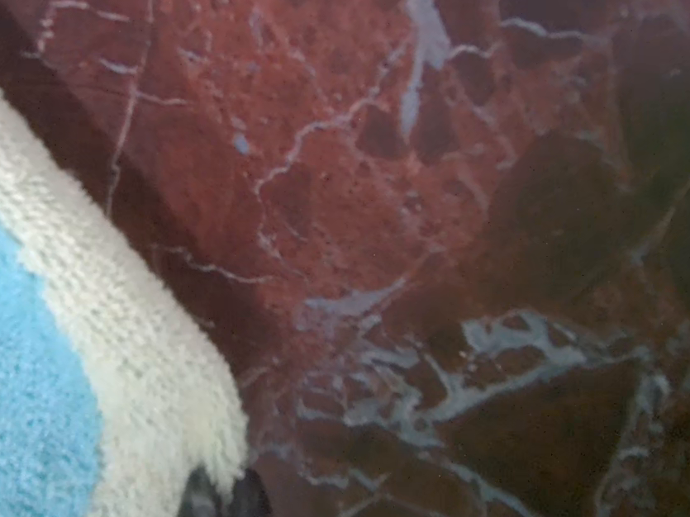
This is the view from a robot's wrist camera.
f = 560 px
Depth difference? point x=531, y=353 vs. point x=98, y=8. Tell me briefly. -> That's about 52 mm.
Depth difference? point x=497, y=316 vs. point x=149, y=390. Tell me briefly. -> That's about 33 mm.
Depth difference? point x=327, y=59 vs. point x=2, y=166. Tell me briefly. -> That's about 21 mm.
